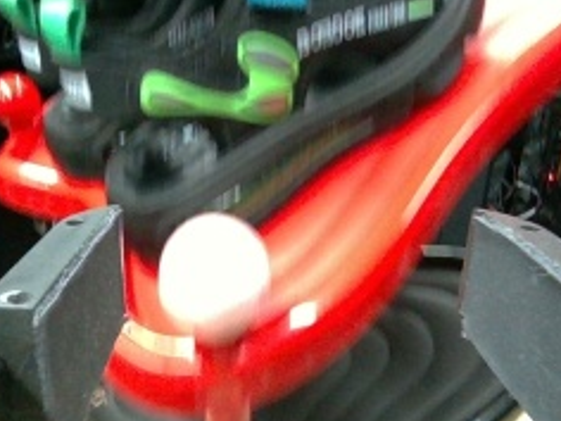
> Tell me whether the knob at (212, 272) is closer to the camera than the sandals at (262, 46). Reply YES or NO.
YES.
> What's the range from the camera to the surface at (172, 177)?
I'd estimate 0.183 meters.
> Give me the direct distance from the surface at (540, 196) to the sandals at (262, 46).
My estimate is 1.940 meters.
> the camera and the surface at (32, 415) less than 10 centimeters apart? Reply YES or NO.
YES.
